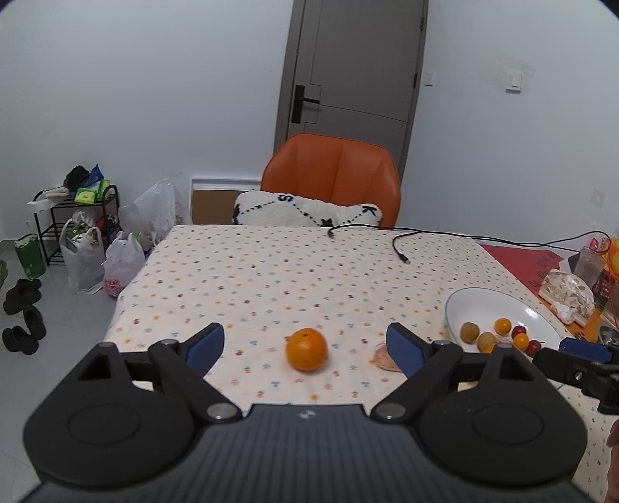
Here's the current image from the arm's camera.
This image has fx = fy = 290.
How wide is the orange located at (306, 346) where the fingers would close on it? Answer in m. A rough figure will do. 0.04 meters
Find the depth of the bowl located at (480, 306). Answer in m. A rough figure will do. 0.37 meters
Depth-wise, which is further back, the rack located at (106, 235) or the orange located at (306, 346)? The rack
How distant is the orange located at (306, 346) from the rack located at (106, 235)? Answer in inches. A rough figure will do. 67 inches
